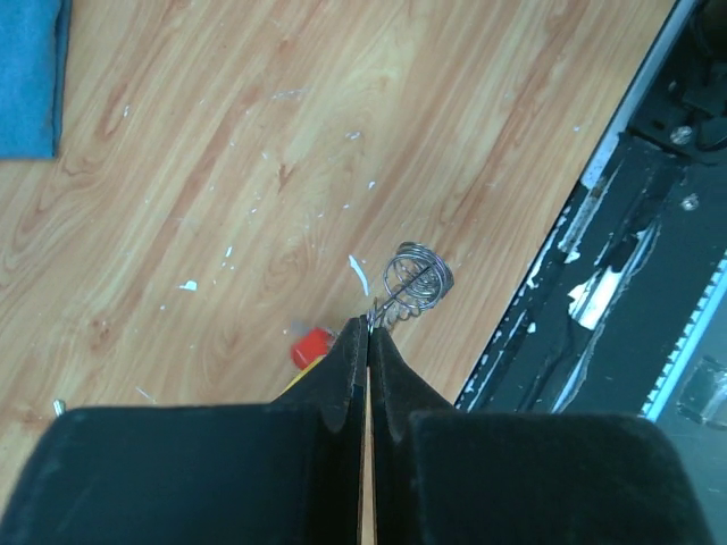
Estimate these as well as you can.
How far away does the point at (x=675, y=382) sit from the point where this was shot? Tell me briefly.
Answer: Looking through the camera, the point at (x=675, y=382) is about 12.7 inches away.
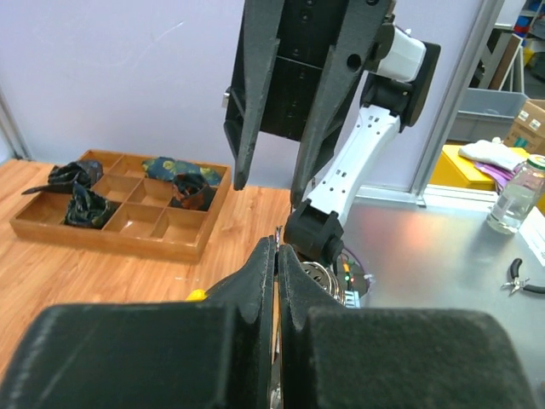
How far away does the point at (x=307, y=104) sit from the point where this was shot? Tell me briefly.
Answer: Looking through the camera, the point at (x=307, y=104) is about 8.4 inches away.
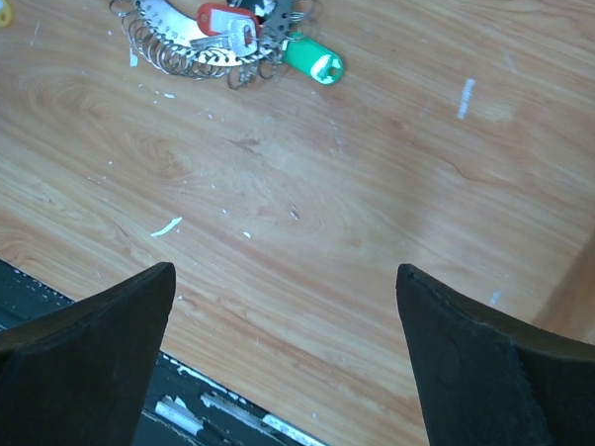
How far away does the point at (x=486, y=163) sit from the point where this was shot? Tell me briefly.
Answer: Looking through the camera, the point at (x=486, y=163) is about 10.3 inches away.
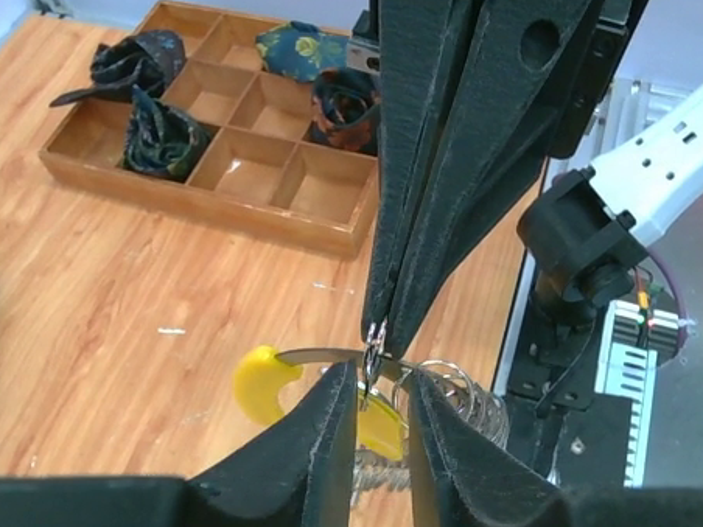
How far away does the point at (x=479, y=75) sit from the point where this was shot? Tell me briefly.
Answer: Looking through the camera, the point at (x=479, y=75) is about 5.2 inches away.
